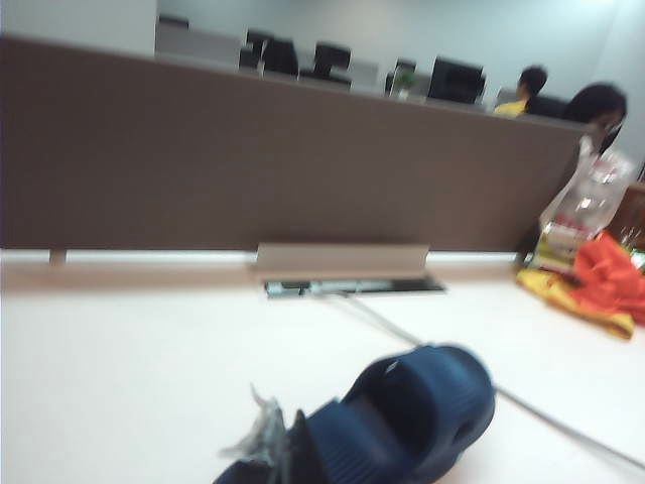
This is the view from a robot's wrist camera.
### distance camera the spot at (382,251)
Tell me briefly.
That's 93.1 cm.

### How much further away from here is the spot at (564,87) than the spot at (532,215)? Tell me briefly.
Close to 393.3 cm.

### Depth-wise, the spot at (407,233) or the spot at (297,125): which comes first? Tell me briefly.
the spot at (297,125)

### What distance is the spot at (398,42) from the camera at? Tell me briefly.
Its depth is about 490.7 cm.

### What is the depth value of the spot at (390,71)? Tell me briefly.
500.8 cm from the camera.

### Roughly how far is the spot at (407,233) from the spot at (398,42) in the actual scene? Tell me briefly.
Somewhere around 450.8 cm.

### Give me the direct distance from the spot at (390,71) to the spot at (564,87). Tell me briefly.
Approximately 190.1 cm.

